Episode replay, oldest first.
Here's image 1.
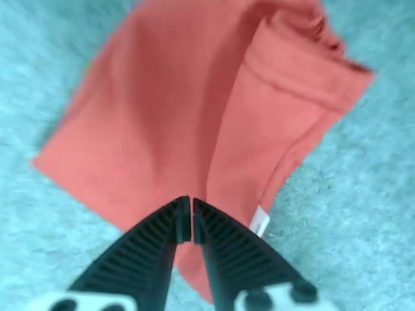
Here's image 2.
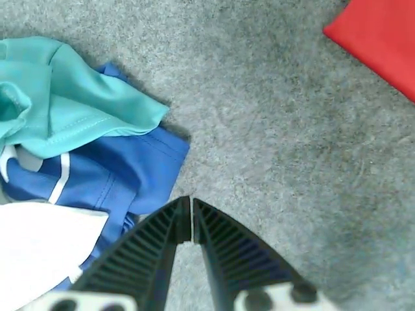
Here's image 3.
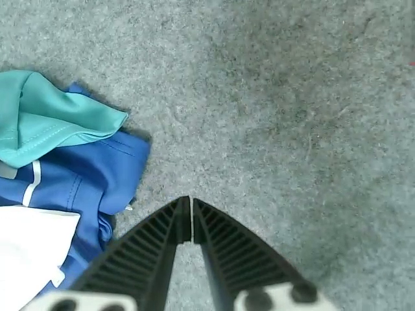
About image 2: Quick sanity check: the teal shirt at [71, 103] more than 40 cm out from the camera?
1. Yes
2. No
2. No
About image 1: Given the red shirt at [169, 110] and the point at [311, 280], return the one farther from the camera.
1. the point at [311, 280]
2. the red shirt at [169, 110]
1. the point at [311, 280]
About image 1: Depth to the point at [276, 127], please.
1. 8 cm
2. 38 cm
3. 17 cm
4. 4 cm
3. 17 cm
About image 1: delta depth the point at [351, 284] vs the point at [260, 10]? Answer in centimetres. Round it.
5 cm
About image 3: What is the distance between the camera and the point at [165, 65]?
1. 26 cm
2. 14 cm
1. 26 cm
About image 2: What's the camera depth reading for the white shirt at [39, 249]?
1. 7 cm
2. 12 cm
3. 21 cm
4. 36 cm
3. 21 cm
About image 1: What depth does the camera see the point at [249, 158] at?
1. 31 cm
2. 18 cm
2. 18 cm
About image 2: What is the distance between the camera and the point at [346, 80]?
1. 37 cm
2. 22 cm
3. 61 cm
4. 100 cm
2. 22 cm
